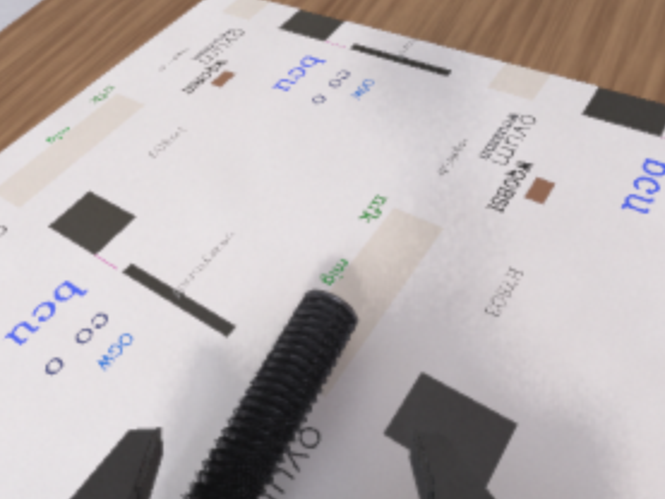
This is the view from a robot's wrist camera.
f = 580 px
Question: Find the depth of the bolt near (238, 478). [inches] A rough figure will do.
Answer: 6 inches

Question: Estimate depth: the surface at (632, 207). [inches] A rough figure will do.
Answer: 9 inches

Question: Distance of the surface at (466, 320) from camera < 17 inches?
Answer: yes

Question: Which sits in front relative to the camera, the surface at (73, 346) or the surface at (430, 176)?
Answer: the surface at (73, 346)

